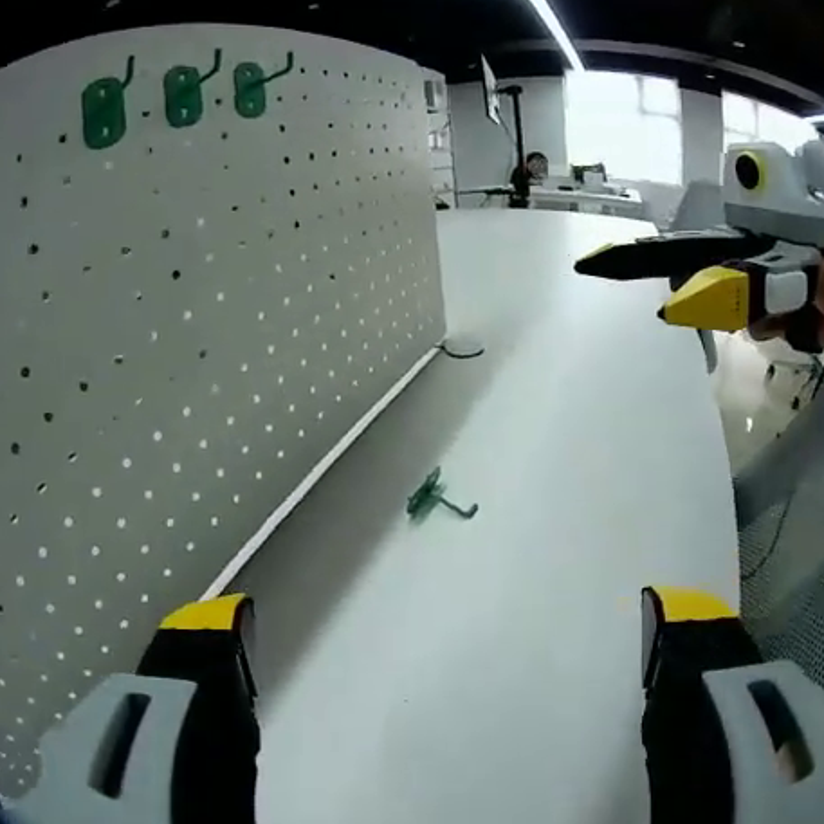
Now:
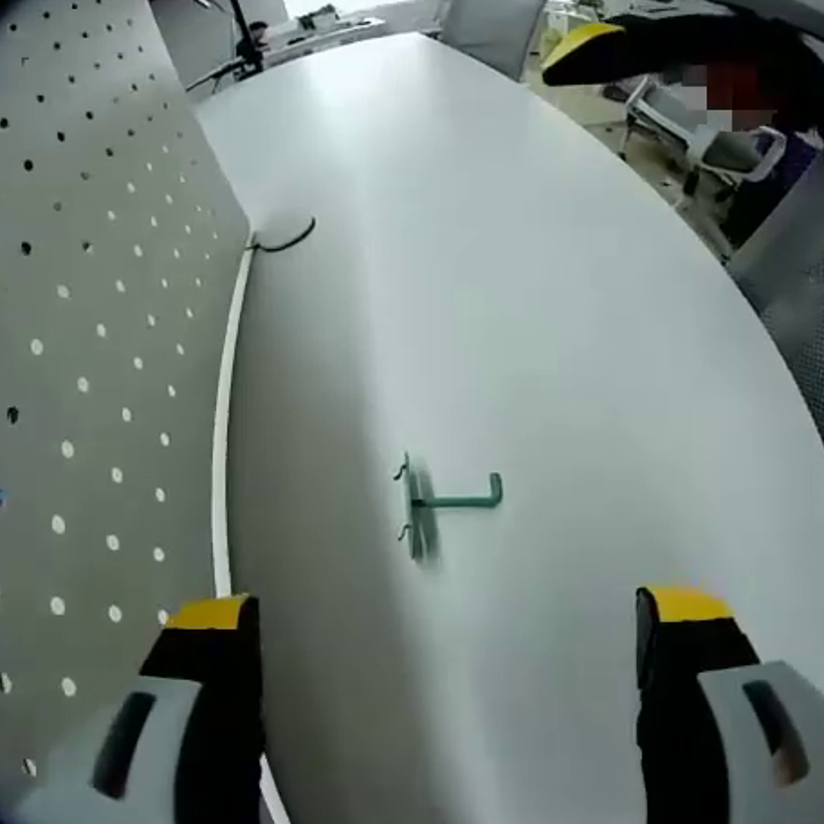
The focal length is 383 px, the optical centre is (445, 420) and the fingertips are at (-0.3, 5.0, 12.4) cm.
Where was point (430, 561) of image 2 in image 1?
[416, 521]
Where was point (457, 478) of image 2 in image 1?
[458, 496]
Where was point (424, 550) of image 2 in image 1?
[417, 515]
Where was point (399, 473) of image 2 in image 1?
[431, 474]
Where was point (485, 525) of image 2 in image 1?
[455, 522]
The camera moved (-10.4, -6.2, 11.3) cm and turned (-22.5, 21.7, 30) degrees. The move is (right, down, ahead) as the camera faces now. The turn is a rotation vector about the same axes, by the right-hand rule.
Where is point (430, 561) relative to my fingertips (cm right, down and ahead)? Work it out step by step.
Same point in image 1: (416, 521)
Lens distortion: small
Corrected for the turn = (416, 521) rotated by (22.5, -21.7, -30) degrees = (287, 416)
Parallax in y = 416 - 561 = -145 px
Pixels from centre = 416 - 420 = -4 px
Depth = (focal length * move down - pixels from centre * move ahead) / parallax = (383 * (-6.2) - (-4) * 11.3) / (-145) = (-2374.6 - (-45.2)) / (-145) = -2329.4 / (-145) = 16.1 cm
Right of the camera ~ -0.7 cm
Down from the camera ~ 6.2 cm
From the fingertips = (right, down, depth) - fingertips = (-0.7, 6.2, 16.1) - (-0.3, 5.0, 12.4) = (-0.4, 1.2, 3.7) cm
Between the fingers? no
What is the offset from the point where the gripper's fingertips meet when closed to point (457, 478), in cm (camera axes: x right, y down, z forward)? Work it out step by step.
Same point in image 1: (458, 496)
Lens distortion: small
Corrected for the turn = (458, 496) rotated by (22.5, -21.7, -30) degrees = (311, 371)
Parallax in x = 311 - 457 = -146 px
Pixels from centre = 311 - 445 = -134 px
Depth = (focal length * move right - pixels from centre * move ahead) / parallax = (383 * (-10.4) - (-134) * 11.3) / (-146) = (-3983.2 - (-1514.2)) / (-146) = -2469 / (-146) = 16.9 cm
Right of the camera = (x - centre x) * depth / focal length = (457 - 445) * 16.9 / 383 = 0.5 cm
Down from the camera = (y - centre y) * depth / focal length = (478 - 420) * 16.9 / 383 = 2.6 cm
From the fingertips = (right, down, depth) - fingertips = (0.5, 2.6, 16.9) - (-0.3, 5.0, 12.4) = (0.8, -2.4, 4.5) cm
Between the fingers? no
